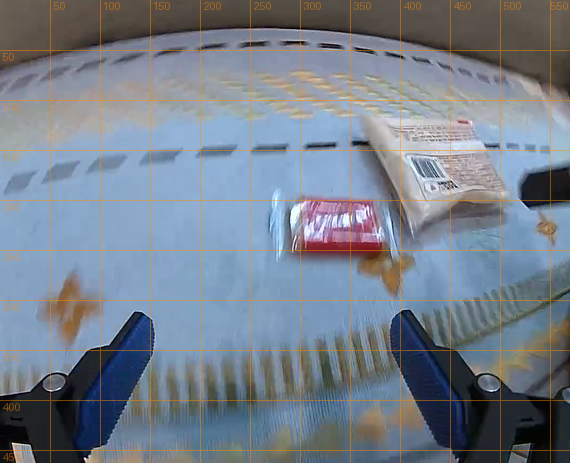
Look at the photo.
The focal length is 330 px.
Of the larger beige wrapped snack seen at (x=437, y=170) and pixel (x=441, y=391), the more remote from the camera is the larger beige wrapped snack seen at (x=437, y=170).
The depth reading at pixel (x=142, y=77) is 24.4 cm.
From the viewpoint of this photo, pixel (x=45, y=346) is 14.3 cm away.
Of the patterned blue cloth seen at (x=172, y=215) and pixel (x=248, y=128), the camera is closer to the patterned blue cloth seen at (x=172, y=215).
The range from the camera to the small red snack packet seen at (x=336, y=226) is 19.8 cm.
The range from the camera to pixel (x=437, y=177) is 21.0 cm.
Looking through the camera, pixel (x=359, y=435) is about 15.2 cm away.
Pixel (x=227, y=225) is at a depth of 19.9 cm.
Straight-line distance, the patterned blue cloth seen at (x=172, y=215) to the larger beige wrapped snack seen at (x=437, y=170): 18.0 cm.
